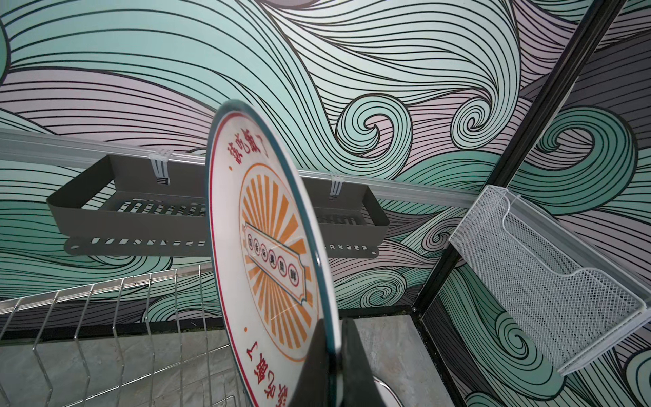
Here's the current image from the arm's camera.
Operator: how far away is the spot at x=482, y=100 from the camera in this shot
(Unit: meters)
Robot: 0.437 m
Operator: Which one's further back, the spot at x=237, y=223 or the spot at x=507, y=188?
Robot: the spot at x=507, y=188
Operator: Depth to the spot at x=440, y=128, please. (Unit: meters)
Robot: 0.447 m
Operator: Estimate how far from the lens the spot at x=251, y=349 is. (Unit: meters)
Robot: 0.172 m
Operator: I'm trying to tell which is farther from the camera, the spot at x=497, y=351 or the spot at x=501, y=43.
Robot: the spot at x=497, y=351
